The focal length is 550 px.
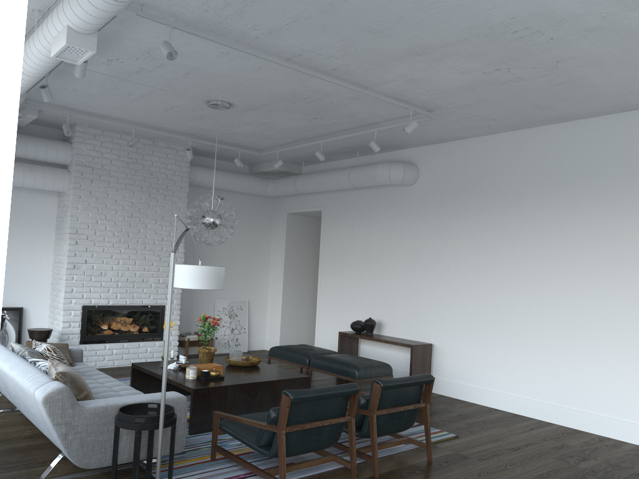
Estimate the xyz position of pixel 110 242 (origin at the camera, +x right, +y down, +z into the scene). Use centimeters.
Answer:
(-285, 4, 753)

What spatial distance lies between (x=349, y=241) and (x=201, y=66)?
163 inches

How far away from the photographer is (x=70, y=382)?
374cm

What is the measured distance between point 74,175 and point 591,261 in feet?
20.6

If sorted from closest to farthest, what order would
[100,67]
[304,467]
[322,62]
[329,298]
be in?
[304,467]
[322,62]
[100,67]
[329,298]

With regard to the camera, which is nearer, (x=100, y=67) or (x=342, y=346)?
(x=100, y=67)

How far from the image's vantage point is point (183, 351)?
8842mm

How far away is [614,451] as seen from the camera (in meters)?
4.96

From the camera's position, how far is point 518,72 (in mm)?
4623

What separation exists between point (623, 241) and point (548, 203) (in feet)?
2.88

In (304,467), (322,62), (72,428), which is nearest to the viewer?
(72,428)

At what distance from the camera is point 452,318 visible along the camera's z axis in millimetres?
6916

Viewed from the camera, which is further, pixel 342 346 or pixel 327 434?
pixel 342 346

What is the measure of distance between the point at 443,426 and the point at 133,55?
4.50 metres

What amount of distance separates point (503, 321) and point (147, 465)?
4.27 meters

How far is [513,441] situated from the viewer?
16.8 ft

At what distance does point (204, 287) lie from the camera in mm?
4656

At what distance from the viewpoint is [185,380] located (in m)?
5.09

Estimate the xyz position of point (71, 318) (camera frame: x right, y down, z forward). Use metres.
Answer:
(-3.22, 1.02, 7.18)

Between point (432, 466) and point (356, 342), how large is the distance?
374 cm

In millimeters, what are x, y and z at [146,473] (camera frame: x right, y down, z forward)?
(-1150, 1552, 3675)

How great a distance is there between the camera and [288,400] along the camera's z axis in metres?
3.52

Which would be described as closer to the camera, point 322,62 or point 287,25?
point 287,25
